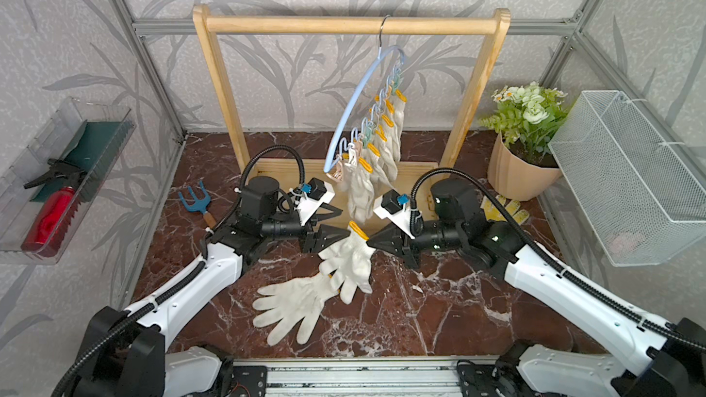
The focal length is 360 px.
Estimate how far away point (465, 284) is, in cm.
89.5
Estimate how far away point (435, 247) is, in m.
0.634
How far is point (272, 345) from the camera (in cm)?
80.3
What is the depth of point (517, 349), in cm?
68.2
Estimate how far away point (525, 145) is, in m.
0.980
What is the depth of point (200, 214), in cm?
101.1
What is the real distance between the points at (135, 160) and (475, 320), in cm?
99.2
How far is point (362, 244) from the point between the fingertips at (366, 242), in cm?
1.3
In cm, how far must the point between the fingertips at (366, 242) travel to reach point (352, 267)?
7.5
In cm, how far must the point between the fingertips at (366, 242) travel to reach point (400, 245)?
7.9
